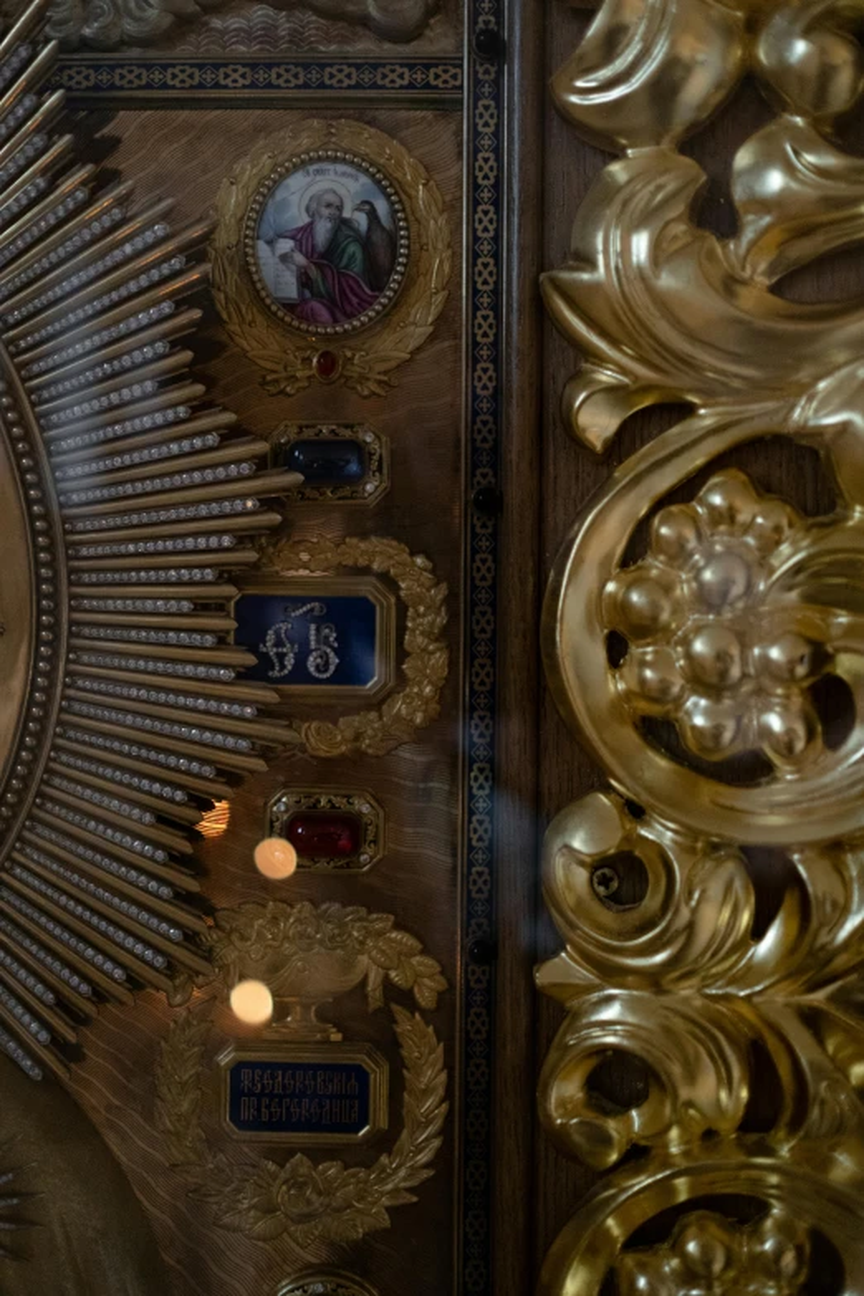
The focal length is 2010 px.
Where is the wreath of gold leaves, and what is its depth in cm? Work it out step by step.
Location: (305, 1180)
Edges: (259, 1240), (378, 916)
Span in the image = sqrt((378 - 259)^2 + (1240 - 916)^2) = 345 px
Actual span ≈ 12.7 cm
Depth = focal length * actual span / span in the image = 2010 * 12.7 / 345 = 74.0 cm
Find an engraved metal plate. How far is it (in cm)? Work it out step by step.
Location: (305, 1093)
Edges: (222, 1091), (386, 1094)
Span in the image = sqrt((386 - 222)^2 + (1094 - 1091)^2) = 164 px
Actual span ≈ 6.0 cm
Depth = focal length * actual span / span in the image = 2010 * 6.0 / 164 = 73.5 cm
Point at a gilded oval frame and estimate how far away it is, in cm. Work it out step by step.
Location: (386, 325)
Edges: (326, 381), (336, 123)
Span in the image = sqrt((336 - 326)^2 + (381 - 123)^2) = 258 px
Actual span ≈ 9.5 cm
Depth = focal length * actual span / span in the image = 2010 * 9.5 / 258 = 74.0 cm
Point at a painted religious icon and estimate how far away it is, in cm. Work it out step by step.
Location: (328, 244)
Edges: (321, 331), (335, 159)
Span in the image = sqrt((335 - 321)^2 + (331 - 159)^2) = 173 px
Actual span ≈ 6.3 cm
Depth = focal length * actual span / span in the image = 2010 * 6.3 / 173 = 73.2 cm
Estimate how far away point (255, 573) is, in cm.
73.8
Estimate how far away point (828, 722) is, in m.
0.717
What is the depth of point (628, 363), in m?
0.715
